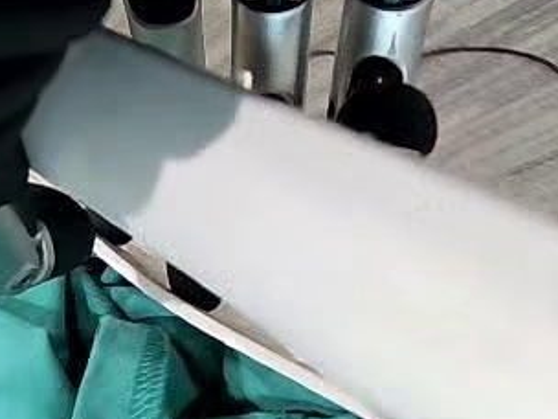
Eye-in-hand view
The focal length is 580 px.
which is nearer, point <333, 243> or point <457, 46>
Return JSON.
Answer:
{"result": "point <333, 243>"}
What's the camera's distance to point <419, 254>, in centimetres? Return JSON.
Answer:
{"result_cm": 6.9}
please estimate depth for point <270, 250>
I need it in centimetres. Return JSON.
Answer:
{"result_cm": 7.4}
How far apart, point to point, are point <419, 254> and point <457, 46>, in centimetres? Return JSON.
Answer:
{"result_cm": 96.1}
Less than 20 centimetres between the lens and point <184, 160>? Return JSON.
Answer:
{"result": true}
